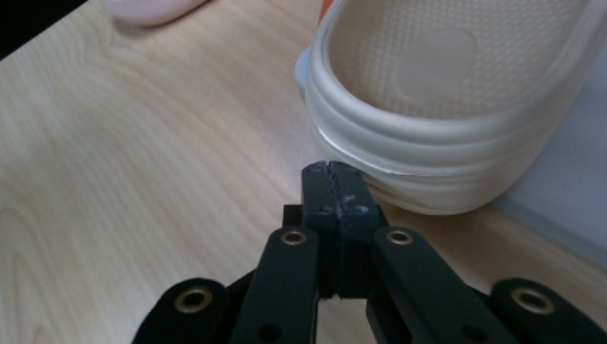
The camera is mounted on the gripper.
> What's the camera's distance to the spot at pixel (x=587, y=221)?
~10.7 centimeters
> Tell me how far into the scene the spot at pixel (x=27, y=267) sits, measured from the camera.
~16.4 centimeters
> Determine the distance from the spot at pixel (x=402, y=17) to the spot at pixel (x=125, y=298).
~17.9 centimeters
